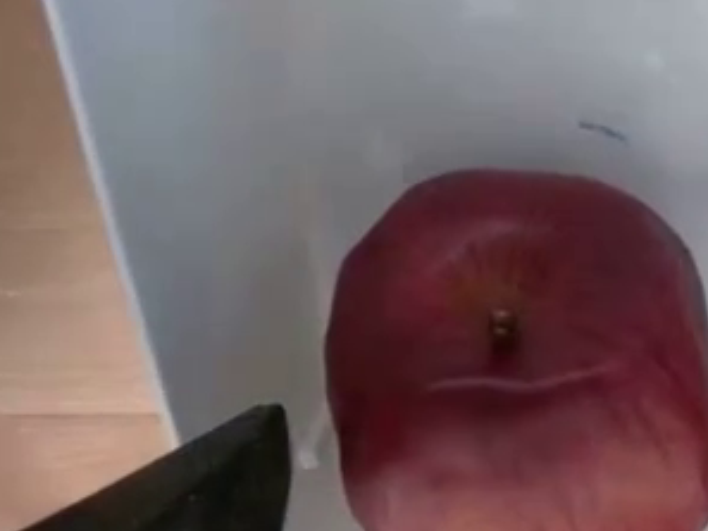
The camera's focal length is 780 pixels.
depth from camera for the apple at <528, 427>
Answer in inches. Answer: The apple at <528, 427> lies at roughly 3.8in from the camera.
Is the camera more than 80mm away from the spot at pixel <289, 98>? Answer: yes
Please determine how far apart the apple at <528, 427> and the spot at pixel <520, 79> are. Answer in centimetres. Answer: The actual distance between the apple at <528, 427> and the spot at pixel <520, 79> is close to 6.5cm.
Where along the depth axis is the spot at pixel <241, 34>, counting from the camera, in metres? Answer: The distance between the lens and the spot at pixel <241, 34> is 0.144m.
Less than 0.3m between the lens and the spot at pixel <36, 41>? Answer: yes
